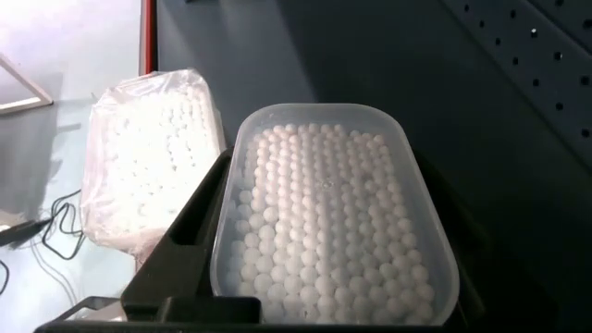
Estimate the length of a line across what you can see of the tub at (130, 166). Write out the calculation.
True size: about 9.3 cm
Endpoints: (84, 233), (197, 72)
Apparent size = sqrt((197 - 84)^2 + (233 - 72)^2) = 197 px
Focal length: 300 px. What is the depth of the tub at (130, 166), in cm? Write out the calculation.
Distance from the camera = focal length * true size / apparent size = 300 * 9.3 / 197 = 14.2 cm
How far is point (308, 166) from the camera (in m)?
0.108
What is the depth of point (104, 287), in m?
1.096
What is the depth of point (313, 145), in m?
0.113
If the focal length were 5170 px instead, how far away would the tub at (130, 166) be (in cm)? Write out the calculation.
Distance from the camera = focal length * true size / apparent size = 5170 * 9.3 / 197 = 244.1 cm
